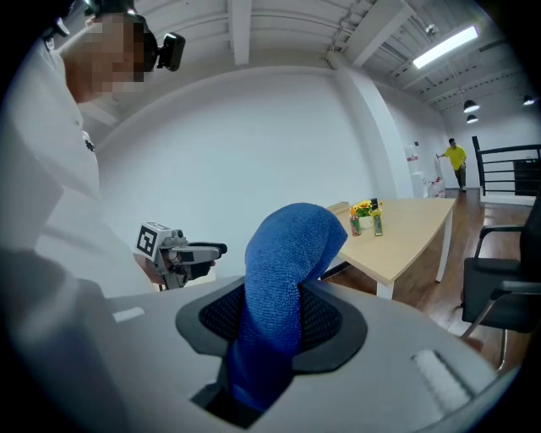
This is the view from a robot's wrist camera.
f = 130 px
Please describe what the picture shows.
The picture shows a wide-angle view of a white-walled room in which a dark gripper holds a piece of blue cloth above a pale surface, with a wooden-topped table, a black chair and two people also in view.
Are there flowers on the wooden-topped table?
Yes, there are.
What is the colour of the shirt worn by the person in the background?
Yellow
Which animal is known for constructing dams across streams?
The beaver
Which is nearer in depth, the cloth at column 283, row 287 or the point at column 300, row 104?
the cloth at column 283, row 287
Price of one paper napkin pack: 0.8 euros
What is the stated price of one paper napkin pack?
0.8 euros
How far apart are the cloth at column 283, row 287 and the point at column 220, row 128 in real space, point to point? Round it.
about 56 inches
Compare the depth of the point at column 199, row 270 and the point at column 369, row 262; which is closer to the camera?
the point at column 199, row 270
